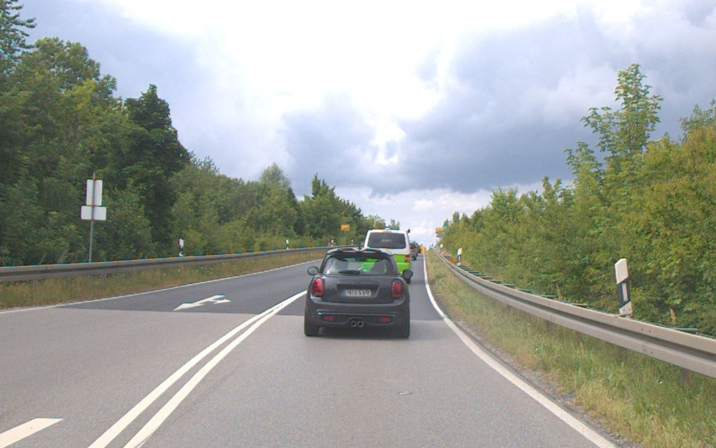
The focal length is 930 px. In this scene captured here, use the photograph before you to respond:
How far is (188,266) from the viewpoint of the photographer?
110 feet

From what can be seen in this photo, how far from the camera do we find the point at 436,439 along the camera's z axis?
24.0ft

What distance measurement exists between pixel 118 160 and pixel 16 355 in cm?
2477

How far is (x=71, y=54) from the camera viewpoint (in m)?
47.3

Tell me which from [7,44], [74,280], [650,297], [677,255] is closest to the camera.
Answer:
[677,255]

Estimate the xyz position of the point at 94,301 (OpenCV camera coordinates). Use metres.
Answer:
(-6.00, 1.69, 21.42)

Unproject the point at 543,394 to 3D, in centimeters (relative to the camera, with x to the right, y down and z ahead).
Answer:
(191, 167, 945)

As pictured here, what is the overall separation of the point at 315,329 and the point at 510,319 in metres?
4.05

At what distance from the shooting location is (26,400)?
909 centimetres

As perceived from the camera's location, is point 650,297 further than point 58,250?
No

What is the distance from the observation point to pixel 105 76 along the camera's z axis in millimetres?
49241

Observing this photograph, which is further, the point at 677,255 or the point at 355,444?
the point at 677,255

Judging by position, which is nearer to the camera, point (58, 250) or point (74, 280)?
point (74, 280)

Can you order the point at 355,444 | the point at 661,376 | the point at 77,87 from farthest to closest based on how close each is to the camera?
1. the point at 77,87
2. the point at 661,376
3. the point at 355,444

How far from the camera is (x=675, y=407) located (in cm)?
766

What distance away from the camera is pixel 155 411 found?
854cm

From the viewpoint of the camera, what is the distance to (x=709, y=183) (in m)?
12.4

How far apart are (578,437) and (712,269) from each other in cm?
551

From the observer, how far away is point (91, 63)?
49.0 metres

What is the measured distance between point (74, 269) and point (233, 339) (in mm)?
9512

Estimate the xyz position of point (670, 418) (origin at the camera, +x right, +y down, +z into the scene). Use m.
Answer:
(2.48, 1.47, 7.26)

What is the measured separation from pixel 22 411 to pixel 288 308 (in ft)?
40.7

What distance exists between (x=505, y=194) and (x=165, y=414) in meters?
42.6
